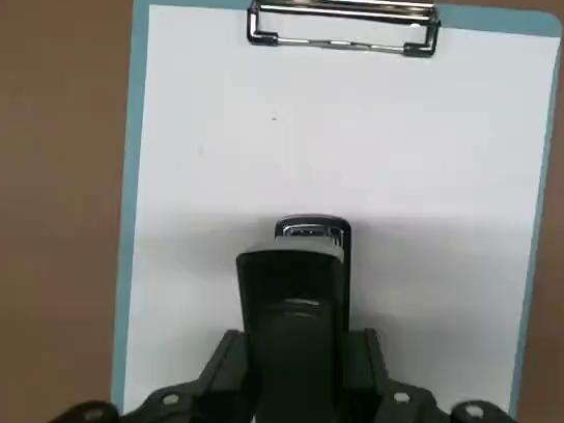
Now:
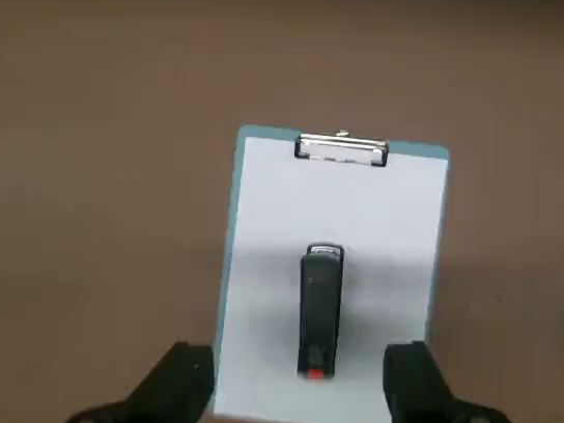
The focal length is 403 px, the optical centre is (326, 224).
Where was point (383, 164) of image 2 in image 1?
[428, 50]
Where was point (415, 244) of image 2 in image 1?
[494, 209]
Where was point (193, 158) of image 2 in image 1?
[49, 52]
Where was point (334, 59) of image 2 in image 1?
out of view
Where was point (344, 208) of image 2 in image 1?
[352, 142]
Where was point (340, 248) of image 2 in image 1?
[343, 225]
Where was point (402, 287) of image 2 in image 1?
[470, 296]
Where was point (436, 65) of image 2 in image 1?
out of view
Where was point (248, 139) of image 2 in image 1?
[153, 10]
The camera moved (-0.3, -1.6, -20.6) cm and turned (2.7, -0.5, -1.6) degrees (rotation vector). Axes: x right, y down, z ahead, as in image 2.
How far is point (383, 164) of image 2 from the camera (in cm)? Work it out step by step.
In image 1: (428, 50)
Lens distortion: small
Without the rotation = (428, 50) rotated by (-2.7, 0.5, 1.6) degrees = (434, 75)
Shift in y = 75 − 164 = -89 px
Pixels from centre = 75 − 224 = -149 px
Depth = (focal length × move down − pixels from centre × move ahead) / shift = (403 × (-1.6) − (-149) × (-20.6)) / (-89) = (-644.8 − 3069.4) / (-89) = -3714.2 / (-89) = 41.7 cm
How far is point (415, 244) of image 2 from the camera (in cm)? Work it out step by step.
In image 1: (494, 209)
Lens distortion: small
Without the rotation = (494, 209) rotated by (-2.7, 0.5, 1.6) degrees = (498, 233)
Shift in x = 498 − 415 = 83 px
Pixels from centre = 498 − 326 = 172 px
Depth = (focal length × move right − pixels from centre × move ahead) / shift = (403 × (-0.3) − 172 × (-20.6)) / 83 = (-120.9 − (-3543.2)) / 83 = 3422.3 / 83 = 41.2 cm
